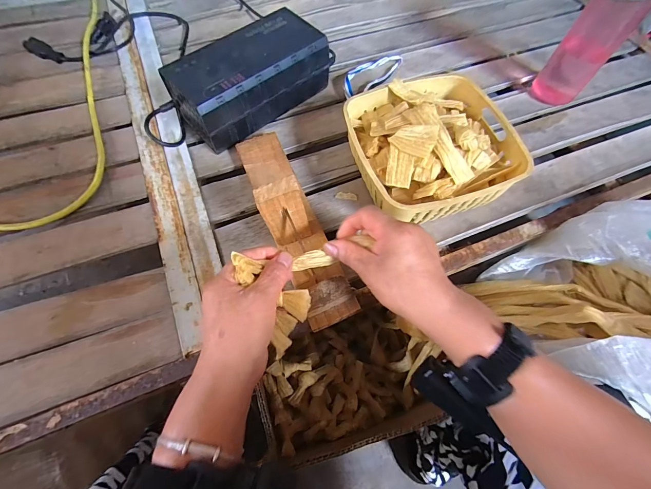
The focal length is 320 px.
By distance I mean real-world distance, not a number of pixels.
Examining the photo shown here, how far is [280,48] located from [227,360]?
0.411 metres

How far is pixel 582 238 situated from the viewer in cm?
39.3

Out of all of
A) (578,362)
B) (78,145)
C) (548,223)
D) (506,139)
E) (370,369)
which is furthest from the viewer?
(370,369)

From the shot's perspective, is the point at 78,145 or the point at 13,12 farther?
the point at 13,12

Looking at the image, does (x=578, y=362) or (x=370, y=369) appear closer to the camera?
(x=578, y=362)

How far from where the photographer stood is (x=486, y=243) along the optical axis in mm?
413

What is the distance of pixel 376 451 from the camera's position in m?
0.629

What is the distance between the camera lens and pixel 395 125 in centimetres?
38.7

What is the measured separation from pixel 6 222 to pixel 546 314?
2.221 feet

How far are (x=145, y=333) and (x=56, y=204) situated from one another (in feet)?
0.739

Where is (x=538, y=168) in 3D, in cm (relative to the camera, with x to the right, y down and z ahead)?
(31.5, -11.2, 47.1)

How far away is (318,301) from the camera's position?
347mm

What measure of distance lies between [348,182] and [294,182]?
0.160 m

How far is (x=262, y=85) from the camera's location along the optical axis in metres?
0.428

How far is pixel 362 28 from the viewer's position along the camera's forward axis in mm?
593

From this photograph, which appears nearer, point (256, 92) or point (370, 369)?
point (256, 92)

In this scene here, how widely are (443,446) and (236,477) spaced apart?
33.7 centimetres

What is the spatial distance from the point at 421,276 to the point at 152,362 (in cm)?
30.0

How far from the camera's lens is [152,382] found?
1.090ft

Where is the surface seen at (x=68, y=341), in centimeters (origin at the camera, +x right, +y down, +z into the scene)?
(-28.2, 10.6, 35.1)

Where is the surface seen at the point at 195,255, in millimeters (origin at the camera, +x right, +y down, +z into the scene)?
(-163, 14, 401)

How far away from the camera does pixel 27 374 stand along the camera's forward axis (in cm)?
33.3

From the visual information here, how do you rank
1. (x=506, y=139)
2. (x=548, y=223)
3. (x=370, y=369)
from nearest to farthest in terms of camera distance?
(x=506, y=139) < (x=548, y=223) < (x=370, y=369)
